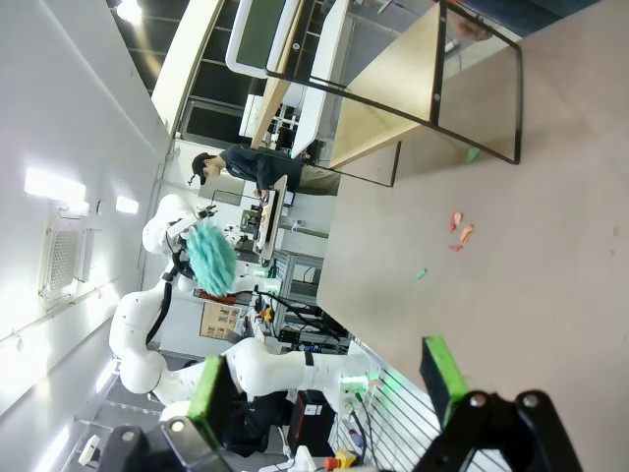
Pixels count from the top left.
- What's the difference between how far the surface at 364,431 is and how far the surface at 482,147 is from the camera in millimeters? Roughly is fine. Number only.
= 479
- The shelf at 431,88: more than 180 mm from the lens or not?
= Yes
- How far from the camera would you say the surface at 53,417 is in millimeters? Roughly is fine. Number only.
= 2351
